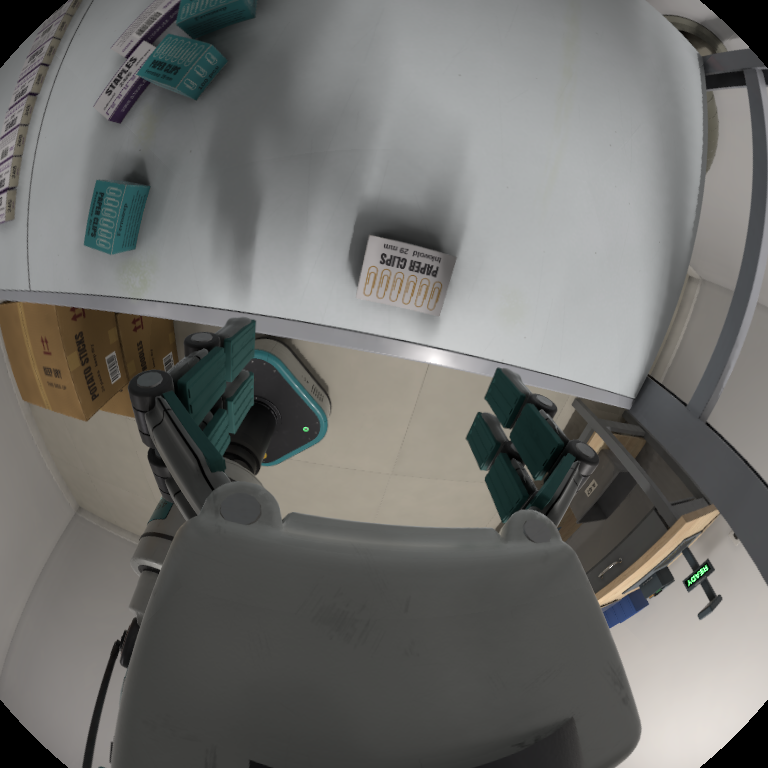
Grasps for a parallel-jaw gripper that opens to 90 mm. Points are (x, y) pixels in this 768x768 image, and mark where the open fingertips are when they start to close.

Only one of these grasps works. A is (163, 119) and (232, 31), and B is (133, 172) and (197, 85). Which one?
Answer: A

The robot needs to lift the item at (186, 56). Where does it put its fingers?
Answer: [[162, 102], [212, 39]]

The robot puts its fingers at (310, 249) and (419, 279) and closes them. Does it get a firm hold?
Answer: No

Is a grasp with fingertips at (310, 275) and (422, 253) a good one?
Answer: No

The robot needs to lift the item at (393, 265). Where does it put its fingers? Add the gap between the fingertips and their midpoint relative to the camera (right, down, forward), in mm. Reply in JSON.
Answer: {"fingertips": [[391, 314], [414, 227]], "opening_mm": 61, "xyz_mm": [12, -73, 185]}

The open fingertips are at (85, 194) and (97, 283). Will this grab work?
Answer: No

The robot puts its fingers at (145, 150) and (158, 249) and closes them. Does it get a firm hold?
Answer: No

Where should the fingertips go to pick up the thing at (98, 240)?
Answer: [[116, 169], [132, 263]]

